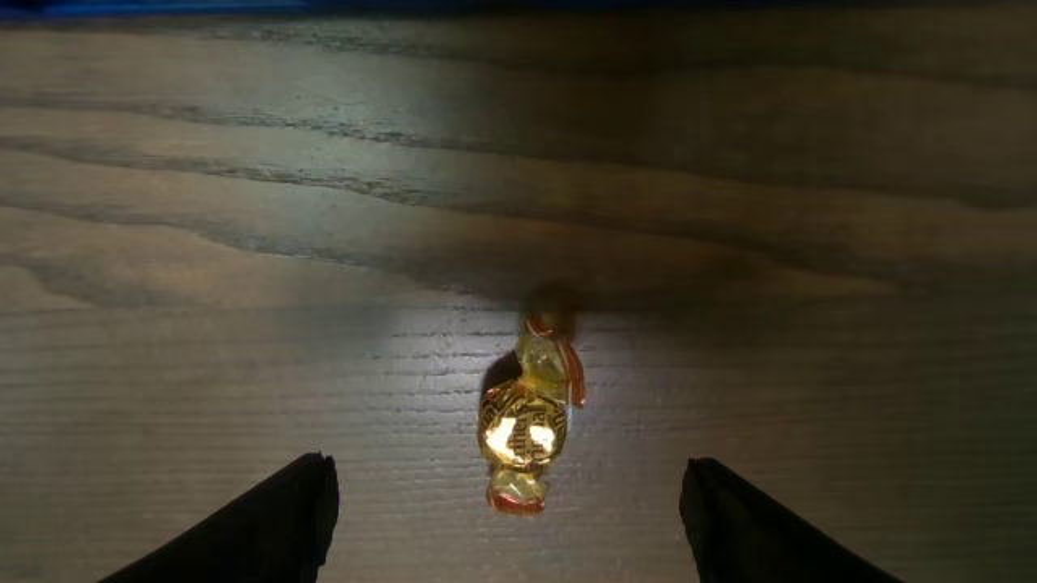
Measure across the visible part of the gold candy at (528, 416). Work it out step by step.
Physical size ~ 2.2 cm
Edges: (482, 399), (566, 431)
Size in pixels = sqrt((566 - 482)**2 + (431 - 399)**2) = 90 px
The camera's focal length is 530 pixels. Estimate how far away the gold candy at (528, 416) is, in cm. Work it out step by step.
Depth = focal length * physical size / size in pixels = 530 * 2.2 / 90 = 13.0 cm
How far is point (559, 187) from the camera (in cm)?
12.2
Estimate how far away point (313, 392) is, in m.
0.140
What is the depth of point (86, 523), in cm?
15.5
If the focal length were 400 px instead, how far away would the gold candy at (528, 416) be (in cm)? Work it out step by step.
Depth = focal length * physical size / size in pixels = 400 * 2.2 / 90 = 9.8 cm
